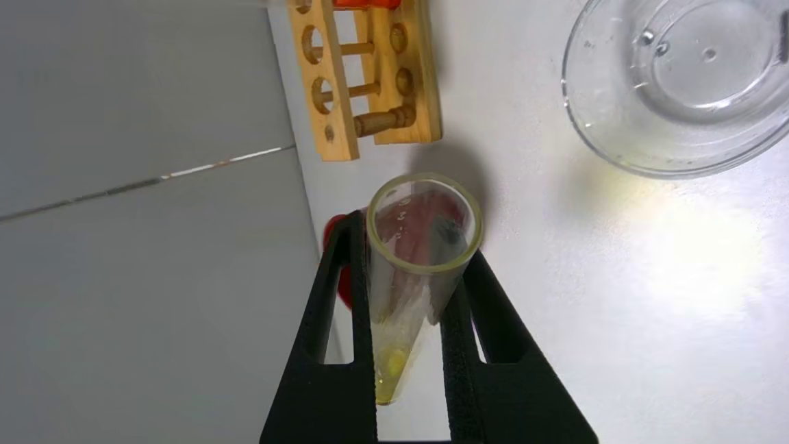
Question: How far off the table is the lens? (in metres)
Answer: Approximately 0.250 m

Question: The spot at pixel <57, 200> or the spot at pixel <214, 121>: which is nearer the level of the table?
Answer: The spot at pixel <214, 121>

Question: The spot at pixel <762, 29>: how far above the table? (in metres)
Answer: Approximately 0.000 m

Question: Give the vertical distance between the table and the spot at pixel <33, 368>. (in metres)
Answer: Approximately 0.300 m

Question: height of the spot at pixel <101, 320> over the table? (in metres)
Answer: Approximately 0.238 m

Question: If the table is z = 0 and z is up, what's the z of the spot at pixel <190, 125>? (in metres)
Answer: Approximately 0.108 m

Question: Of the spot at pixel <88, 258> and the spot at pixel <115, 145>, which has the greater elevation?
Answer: The spot at pixel <88, 258>

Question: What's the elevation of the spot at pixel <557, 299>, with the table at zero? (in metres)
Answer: Approximately 0.000 m

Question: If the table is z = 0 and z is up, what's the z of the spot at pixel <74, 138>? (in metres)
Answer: Approximately 0.206 m

